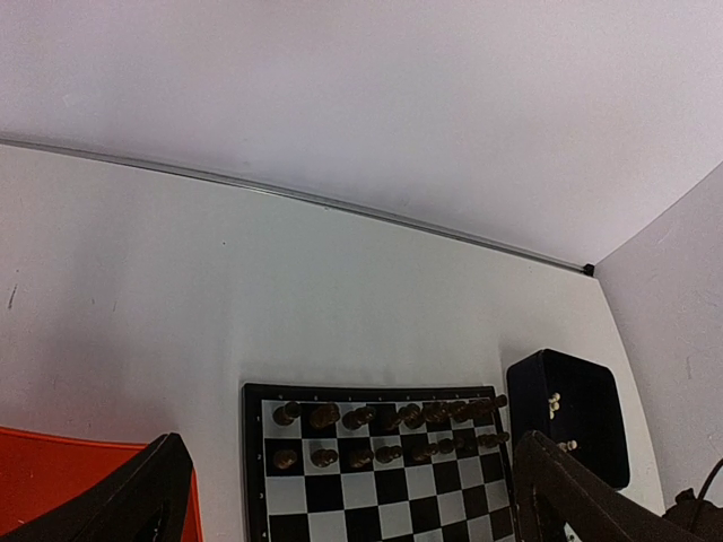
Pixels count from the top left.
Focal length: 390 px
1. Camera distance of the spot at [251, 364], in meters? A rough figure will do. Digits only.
0.33
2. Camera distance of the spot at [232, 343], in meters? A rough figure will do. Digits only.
0.33
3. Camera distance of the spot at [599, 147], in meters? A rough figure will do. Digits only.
0.46
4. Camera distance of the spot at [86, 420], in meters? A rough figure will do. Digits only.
0.24
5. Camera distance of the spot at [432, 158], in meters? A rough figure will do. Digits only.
0.47
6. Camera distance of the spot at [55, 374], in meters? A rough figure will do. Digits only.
0.24
